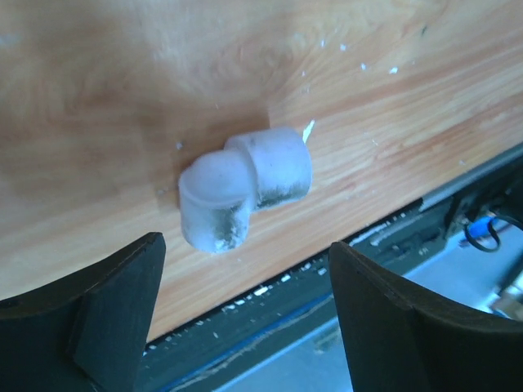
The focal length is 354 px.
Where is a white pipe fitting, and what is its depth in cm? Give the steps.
Pixel: (245, 185)
Edge pixels: (181, 230), (302, 138)
Size in pixels = sqrt((302 - 181)**2 + (230 - 138)**2) = 152 px
True size ~ 7.1 cm
Depth = focal length * true size / size in pixels = 354 * 7.1 / 152 = 16.5 cm
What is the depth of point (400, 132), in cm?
24.4
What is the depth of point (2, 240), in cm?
14.6
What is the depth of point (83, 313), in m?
0.08
